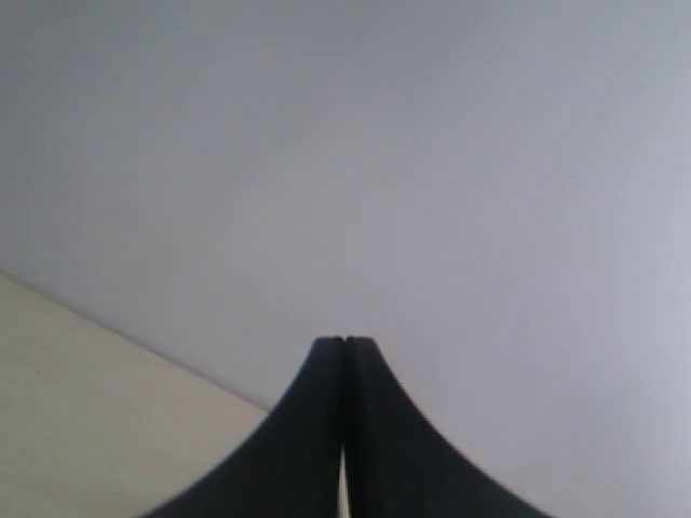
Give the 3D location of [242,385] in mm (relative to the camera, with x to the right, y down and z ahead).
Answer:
(-139, 208, 733)

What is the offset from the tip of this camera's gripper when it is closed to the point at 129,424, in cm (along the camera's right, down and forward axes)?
(-20.9, 15.2, 39.9)

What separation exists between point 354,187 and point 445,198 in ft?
0.41

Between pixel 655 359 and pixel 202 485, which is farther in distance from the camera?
pixel 655 359

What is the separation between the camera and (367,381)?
3.69 inches

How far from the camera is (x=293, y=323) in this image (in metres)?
0.72

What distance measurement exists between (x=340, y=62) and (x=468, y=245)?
0.30m

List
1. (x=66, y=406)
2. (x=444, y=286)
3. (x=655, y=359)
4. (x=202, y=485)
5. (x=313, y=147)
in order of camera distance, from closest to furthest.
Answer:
(x=202, y=485)
(x=66, y=406)
(x=313, y=147)
(x=444, y=286)
(x=655, y=359)

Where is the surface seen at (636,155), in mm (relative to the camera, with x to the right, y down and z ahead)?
(404, -109, 740)

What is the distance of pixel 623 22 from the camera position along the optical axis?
2.227ft

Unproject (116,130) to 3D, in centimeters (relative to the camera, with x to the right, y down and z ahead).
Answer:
(-25.6, -11.8, 60.2)

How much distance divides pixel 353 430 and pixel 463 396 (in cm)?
77.6

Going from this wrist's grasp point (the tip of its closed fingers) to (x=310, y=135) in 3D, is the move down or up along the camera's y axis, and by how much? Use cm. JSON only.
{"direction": "up", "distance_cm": 15.3}

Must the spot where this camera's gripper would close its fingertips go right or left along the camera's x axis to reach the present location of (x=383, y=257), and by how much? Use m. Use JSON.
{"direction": "right", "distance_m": 0.053}

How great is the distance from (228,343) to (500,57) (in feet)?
1.66

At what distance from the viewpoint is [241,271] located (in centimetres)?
68.2

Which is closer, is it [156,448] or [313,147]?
[156,448]

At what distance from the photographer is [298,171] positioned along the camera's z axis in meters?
0.66

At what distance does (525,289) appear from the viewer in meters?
0.77

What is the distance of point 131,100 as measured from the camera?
1.955 feet

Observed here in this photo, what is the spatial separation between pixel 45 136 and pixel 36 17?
0.12 meters

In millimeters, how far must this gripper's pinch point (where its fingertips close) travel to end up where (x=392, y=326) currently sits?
644

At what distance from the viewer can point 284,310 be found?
2.336 feet

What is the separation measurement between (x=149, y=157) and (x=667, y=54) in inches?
26.49

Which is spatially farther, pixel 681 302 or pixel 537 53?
pixel 681 302

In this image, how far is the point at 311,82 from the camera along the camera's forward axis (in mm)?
625

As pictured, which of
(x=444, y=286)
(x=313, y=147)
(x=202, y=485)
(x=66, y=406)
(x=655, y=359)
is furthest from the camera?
(x=655, y=359)
